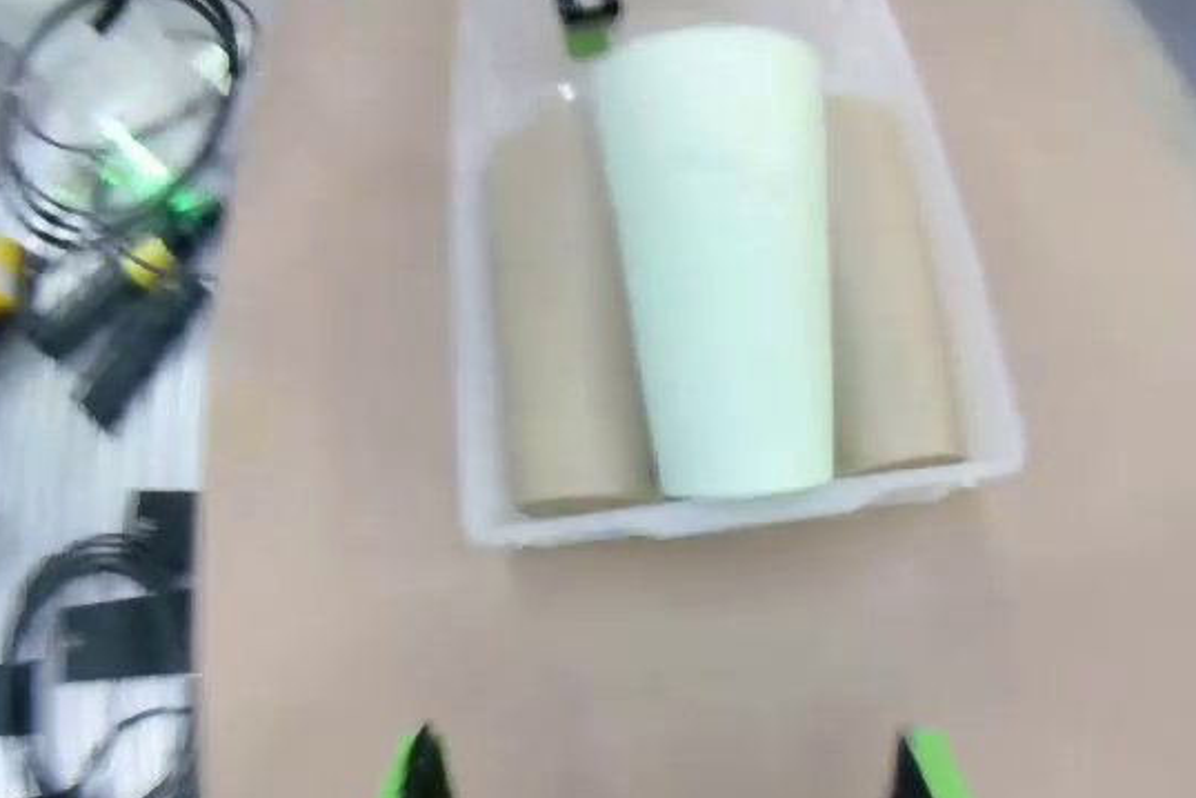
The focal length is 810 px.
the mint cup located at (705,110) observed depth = 236 millimeters
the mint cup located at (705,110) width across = 70 millimeters
